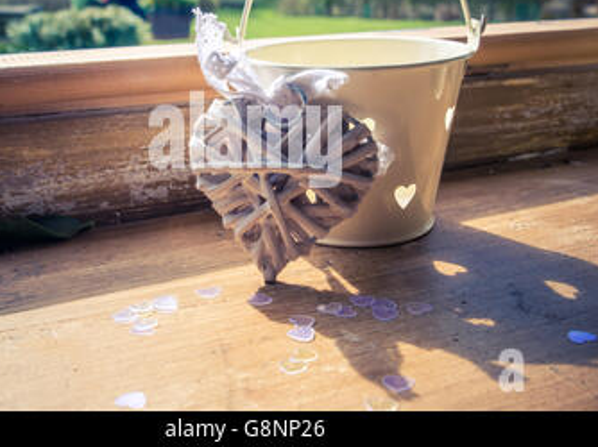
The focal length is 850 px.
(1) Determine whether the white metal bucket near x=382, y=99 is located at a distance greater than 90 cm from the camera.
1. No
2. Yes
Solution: 1.
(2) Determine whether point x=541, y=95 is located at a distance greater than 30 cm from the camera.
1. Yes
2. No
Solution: 1.
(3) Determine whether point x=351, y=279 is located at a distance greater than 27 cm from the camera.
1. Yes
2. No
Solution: 1.
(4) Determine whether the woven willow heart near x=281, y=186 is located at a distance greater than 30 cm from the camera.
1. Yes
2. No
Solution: 1.
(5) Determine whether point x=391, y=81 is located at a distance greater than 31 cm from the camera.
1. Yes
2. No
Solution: 1.
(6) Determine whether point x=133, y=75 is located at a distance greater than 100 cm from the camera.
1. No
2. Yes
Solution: 1.
